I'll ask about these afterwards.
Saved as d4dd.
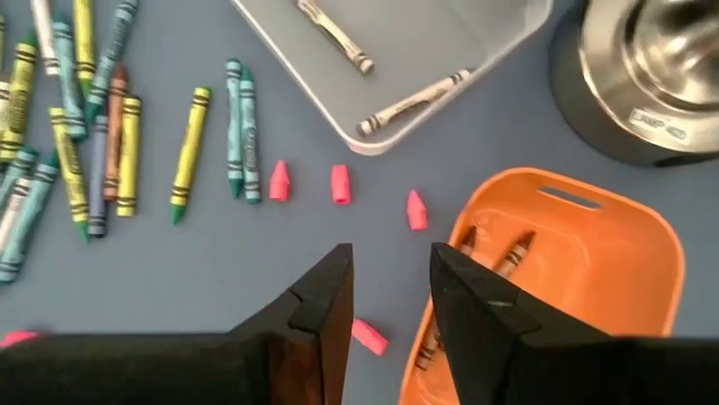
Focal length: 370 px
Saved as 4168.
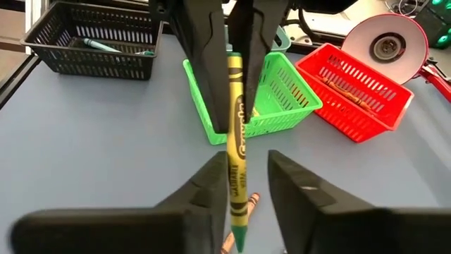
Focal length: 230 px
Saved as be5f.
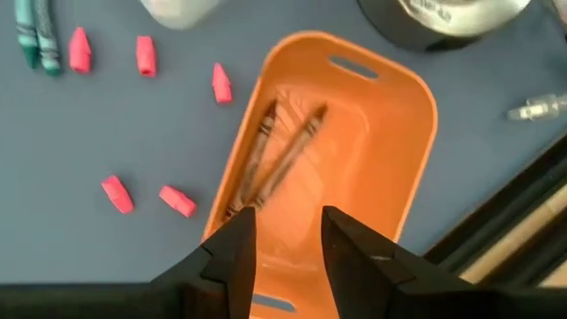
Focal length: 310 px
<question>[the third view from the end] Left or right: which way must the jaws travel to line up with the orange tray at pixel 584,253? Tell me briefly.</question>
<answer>The orange tray at pixel 584,253? right.</answer>
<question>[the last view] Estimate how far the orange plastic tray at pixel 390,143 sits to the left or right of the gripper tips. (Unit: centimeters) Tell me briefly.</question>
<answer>It comes to 7.4 cm right.</answer>
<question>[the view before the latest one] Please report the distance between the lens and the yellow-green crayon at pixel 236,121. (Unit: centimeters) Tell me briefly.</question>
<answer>Approximately 10.3 cm.</answer>
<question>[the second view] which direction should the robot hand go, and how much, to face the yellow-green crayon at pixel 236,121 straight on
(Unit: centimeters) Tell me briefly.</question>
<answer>Go 0.6 cm left and 2.1 cm up.</answer>
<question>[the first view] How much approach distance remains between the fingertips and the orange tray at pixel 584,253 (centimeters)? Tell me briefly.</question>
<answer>Close to 10.3 cm.</answer>
